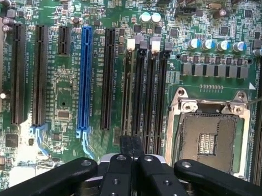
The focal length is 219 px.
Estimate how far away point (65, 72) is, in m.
0.198
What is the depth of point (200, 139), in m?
0.201
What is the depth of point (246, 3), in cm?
19.6
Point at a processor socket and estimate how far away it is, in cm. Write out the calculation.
Location: (208, 140)
Endpoints: (167, 127), (248, 135)
Size in the image = √((248 - 167)² + (135 - 127)²) = 81 px
Physical size ≈ 7.7 cm
Distance from the camera = focal length · physical size / size in the image = 219 · 7.7 / 81 = 20.8 cm
